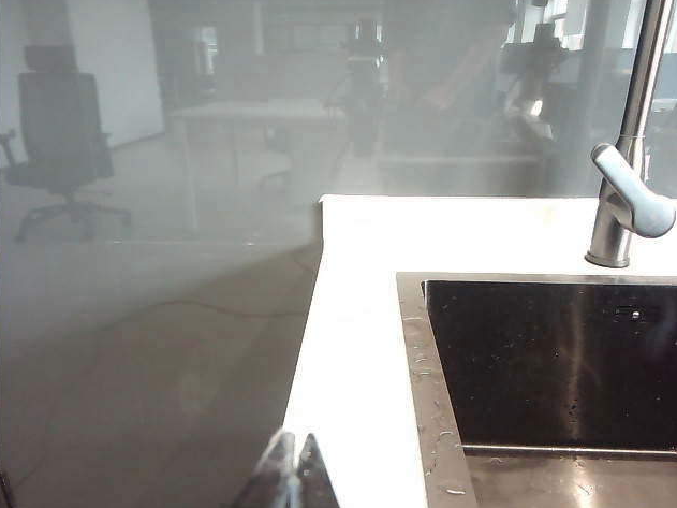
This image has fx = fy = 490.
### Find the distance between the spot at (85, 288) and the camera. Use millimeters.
roughly 683 millimeters

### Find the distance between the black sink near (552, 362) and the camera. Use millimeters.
roughly 521 millimeters

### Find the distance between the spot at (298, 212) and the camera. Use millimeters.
roughly 638 millimeters

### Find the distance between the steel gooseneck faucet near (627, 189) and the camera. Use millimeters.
roughly 470 millimeters

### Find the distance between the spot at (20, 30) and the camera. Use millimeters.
roughly 570 millimeters

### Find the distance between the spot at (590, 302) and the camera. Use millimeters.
roughly 498 millimeters

